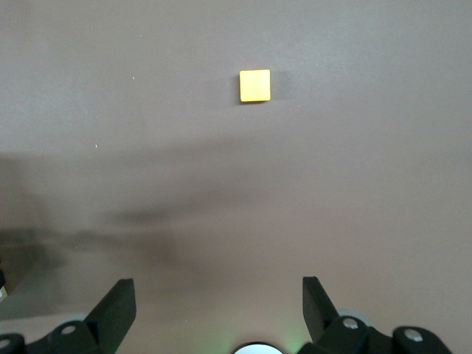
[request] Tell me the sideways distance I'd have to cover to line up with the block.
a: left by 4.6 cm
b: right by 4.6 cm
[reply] b
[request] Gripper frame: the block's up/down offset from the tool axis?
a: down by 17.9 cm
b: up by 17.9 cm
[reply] b
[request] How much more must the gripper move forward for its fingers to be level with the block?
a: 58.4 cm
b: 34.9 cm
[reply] b
